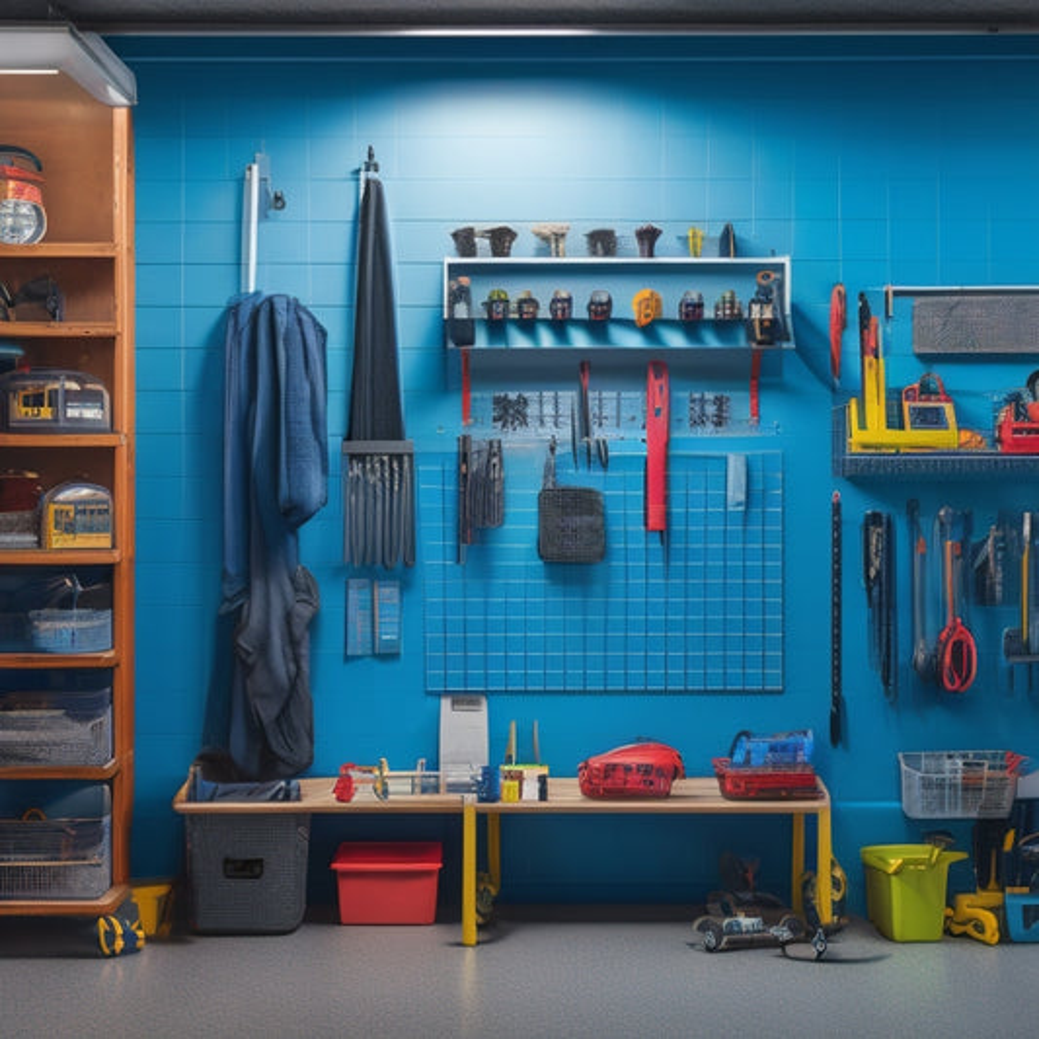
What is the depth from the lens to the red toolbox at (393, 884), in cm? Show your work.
Edges: (331, 866), (442, 866)
Physical span parallel to the image plane: about 37.9 cm
Span in the image = 442 - 331 = 111 px
Focal length: about 1350 px
Depth = focal length * physical span / span in the image = 1350 * 37.9 / 111 = 460.9 cm
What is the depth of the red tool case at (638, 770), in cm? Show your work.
Edges: (578, 772), (684, 768)
Physical span parallel to the image plane: about 35.0 cm
Span in the image = sqrt((684 - 578)^2 + (772 - 768)^2) = 106 px
Depth = focal length * physical span / span in the image = 1350 * 35.0 / 106 = 445.8 cm
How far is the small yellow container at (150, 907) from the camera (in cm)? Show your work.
Edges: (153, 882), (153, 939)
Physical span parallel to the image plane: about 19.4 cm
Span in the image = 939 - 882 = 57 px
Depth = focal length * physical span / span in the image = 1350 * 19.4 / 57 = 459.5 cm
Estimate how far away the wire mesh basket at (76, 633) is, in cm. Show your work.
Edges: (29, 632), (113, 630)
Physical span parallel to the image plane: about 27.6 cm
Span in the image = sqrt((113 - 29)^2 + (632 - 630)^2) = 84 px
Depth = focal length * physical span / span in the image = 1350 * 27.6 / 84 = 443.6 cm
